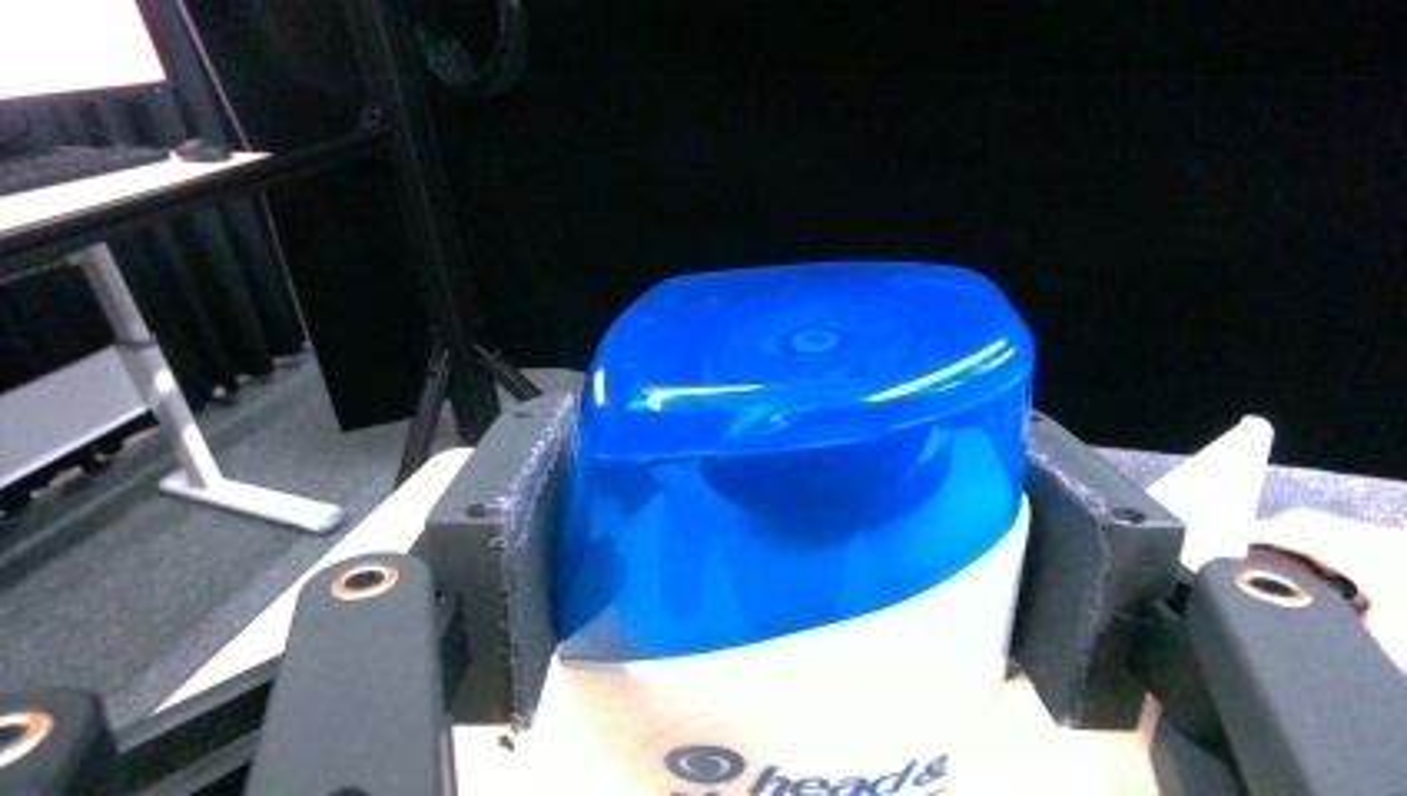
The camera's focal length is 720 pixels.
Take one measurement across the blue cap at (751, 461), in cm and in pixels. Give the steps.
Physical size: about 4.7 cm
Edges: (575, 461), (1023, 461)
Apparent size = 1023 - 575 = 448 px
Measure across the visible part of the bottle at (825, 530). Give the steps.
Physical size: about 5.0 cm
Edges: (561, 520), (1022, 539)
Apparent size = sqrt((1022 - 561)^2 + (539 - 520)^2) = 461 px
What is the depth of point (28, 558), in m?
1.50
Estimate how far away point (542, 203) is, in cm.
137.4
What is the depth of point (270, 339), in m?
2.16
